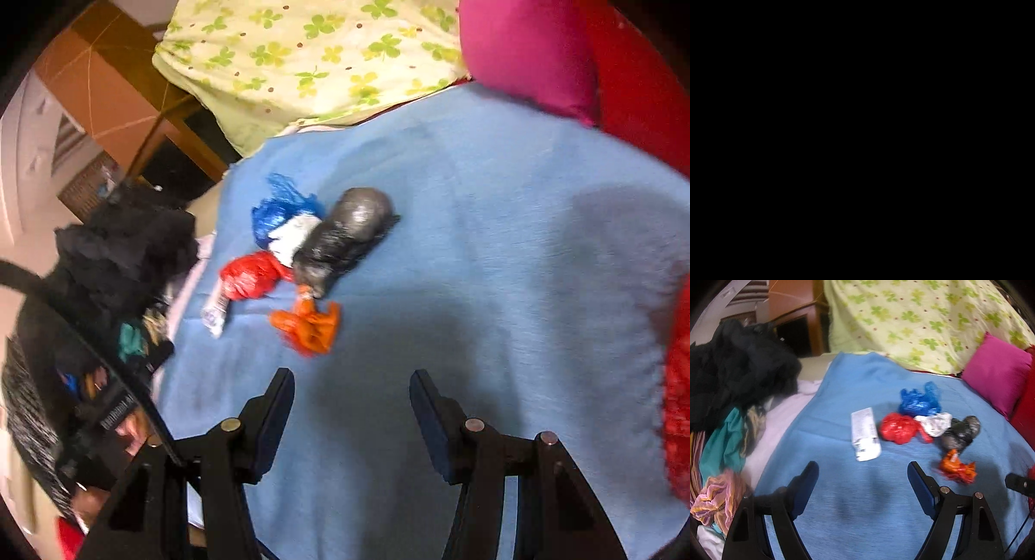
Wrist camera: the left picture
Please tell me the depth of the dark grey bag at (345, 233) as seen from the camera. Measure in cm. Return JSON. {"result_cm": 22.5}
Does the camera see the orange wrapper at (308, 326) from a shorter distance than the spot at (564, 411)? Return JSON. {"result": false}
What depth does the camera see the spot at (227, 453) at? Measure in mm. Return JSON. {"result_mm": 63}
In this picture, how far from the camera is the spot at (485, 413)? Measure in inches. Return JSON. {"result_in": 5.0}
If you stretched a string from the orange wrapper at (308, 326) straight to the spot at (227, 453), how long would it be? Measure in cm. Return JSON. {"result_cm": 15.7}
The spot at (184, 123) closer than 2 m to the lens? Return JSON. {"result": true}
